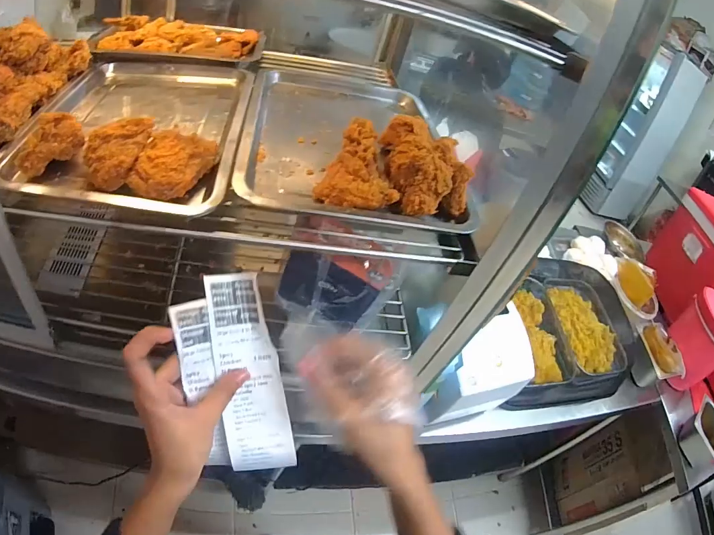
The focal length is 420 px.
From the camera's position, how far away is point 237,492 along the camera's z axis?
99.4 cm

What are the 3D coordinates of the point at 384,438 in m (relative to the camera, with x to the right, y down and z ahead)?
(0.023, 0.130, 0.299)

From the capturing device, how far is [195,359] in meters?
0.316

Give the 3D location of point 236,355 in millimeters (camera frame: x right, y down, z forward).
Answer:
(-101, 75, 337)

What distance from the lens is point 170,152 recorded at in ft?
1.169

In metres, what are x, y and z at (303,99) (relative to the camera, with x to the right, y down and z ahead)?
(-0.074, -0.244, 0.566)

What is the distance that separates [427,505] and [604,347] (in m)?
0.787

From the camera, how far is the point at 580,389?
816mm

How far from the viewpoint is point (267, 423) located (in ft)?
1.090

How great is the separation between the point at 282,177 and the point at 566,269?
92.0 cm

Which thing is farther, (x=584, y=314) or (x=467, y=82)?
(x=467, y=82)

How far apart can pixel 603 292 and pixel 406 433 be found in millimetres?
952

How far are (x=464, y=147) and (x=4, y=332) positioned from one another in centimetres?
88.6

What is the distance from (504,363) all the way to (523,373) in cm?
4.8

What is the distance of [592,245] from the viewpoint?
1.188 m

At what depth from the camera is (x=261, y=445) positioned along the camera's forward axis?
0.327 m

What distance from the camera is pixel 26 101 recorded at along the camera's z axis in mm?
351

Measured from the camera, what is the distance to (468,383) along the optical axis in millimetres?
591

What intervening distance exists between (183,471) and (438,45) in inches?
78.96
